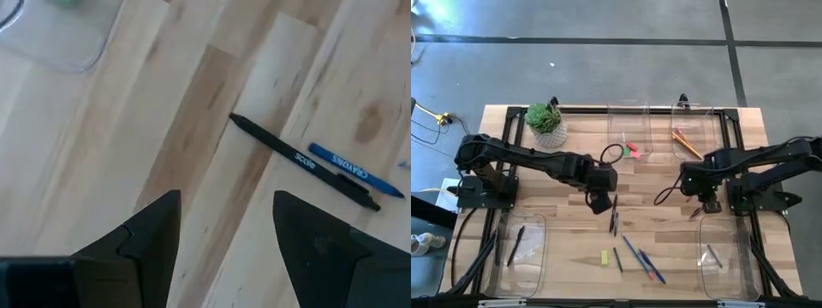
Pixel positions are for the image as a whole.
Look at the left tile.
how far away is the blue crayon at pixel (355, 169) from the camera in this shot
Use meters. Roughly 0.22 meters.
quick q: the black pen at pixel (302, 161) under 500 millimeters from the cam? Yep.
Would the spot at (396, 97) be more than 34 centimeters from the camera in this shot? Nope.
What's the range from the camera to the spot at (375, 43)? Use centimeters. The spot at (375, 43) sits about 23 centimeters away.
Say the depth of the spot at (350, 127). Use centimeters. Looks like 23 centimeters.
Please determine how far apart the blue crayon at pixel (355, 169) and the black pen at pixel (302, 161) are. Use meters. Approximately 0.04 meters.
